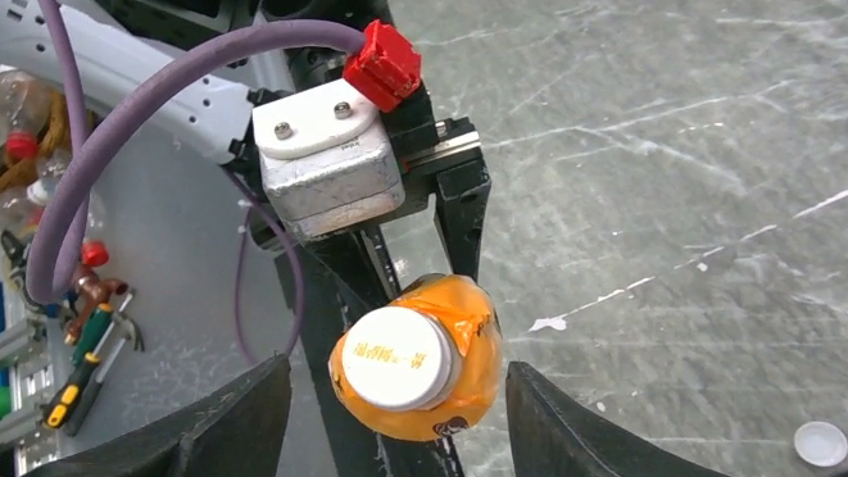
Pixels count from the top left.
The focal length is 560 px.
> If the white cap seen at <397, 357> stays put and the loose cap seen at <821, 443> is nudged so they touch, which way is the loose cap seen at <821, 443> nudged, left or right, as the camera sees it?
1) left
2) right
1
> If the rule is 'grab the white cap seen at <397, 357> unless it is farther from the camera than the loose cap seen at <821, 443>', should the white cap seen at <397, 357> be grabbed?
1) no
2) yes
2
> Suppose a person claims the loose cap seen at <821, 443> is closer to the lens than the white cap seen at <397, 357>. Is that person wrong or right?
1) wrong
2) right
1
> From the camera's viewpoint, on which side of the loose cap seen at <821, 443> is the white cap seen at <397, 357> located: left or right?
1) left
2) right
1
